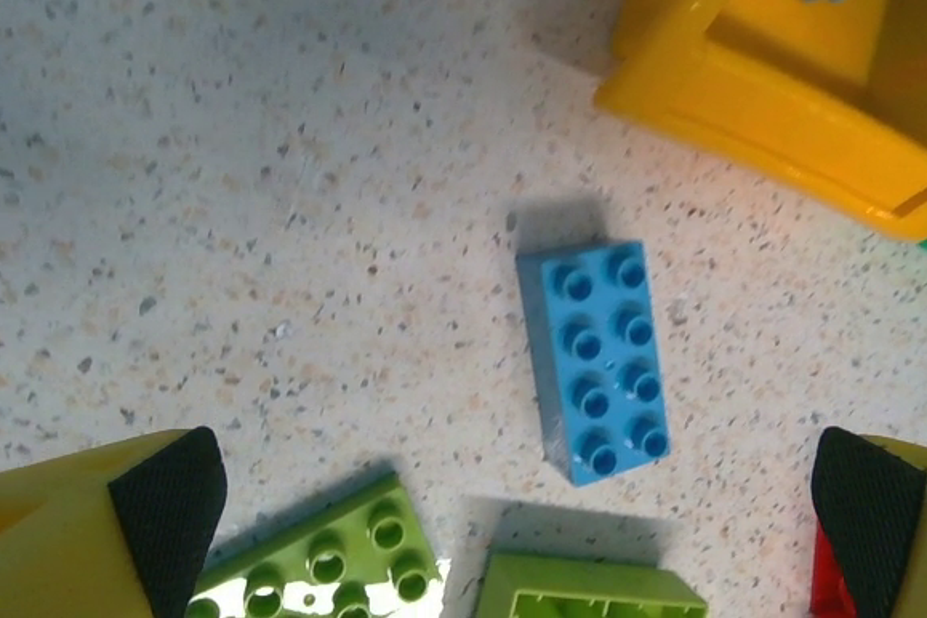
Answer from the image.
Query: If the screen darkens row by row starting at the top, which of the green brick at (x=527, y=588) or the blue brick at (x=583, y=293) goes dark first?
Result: the blue brick
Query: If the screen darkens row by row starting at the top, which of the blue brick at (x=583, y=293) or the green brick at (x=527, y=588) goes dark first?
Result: the blue brick
